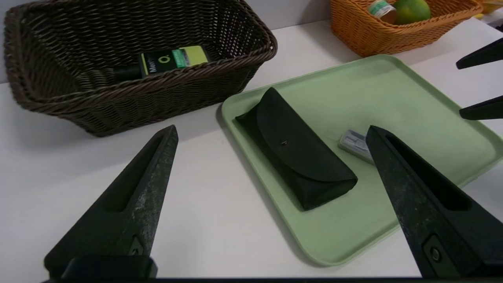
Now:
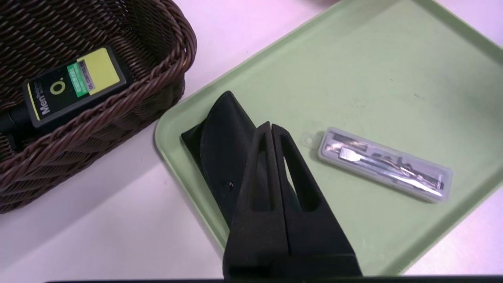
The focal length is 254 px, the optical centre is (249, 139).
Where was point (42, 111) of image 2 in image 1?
[150, 70]
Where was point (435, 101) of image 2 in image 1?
[419, 129]
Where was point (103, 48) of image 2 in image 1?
[198, 46]
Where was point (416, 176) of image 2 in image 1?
hidden
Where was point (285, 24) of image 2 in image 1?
[317, 66]
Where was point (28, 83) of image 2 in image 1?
[142, 53]
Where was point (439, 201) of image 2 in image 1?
hidden
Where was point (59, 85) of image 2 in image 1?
[165, 58]
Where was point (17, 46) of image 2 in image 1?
[139, 32]
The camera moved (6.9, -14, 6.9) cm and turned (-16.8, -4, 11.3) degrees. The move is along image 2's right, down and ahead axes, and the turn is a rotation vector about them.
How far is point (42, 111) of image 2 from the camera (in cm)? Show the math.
Match in image 1: (150, 70)
Lens distortion: small
Without the rotation = (150, 70) rotated by (16.8, 4, -11.3) degrees = (139, 7)
Disparity in y = 7 - 111 = -104 px
Pixels from centre = 7 - 139 = -132 px
Depth = (focal length · move down - pixels from centre · move ahead) / disparity = (254 · (-14) - (-132) · 6.9) / (-104) = (-3556 - (-910.8)) / (-104) = -2645.2 / (-104) = 25.4 cm
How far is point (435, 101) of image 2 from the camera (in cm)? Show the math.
Match in image 1: (419, 129)
Lens distortion: small
Without the rotation = (419, 129) rotated by (16.8, 4, -11.3) degrees = (447, 8)
Disparity in y = 8 - 101 = -93 px
Pixels from centre = 8 - 139 = -131 px
Depth = (focal length · move down - pixels from centre · move ahead) / disparity = (254 · (-14) - (-131) · 6.9) / (-93) = (-3556 - (-903.9)) / (-93) = -2652.1 / (-93) = 28.5 cm
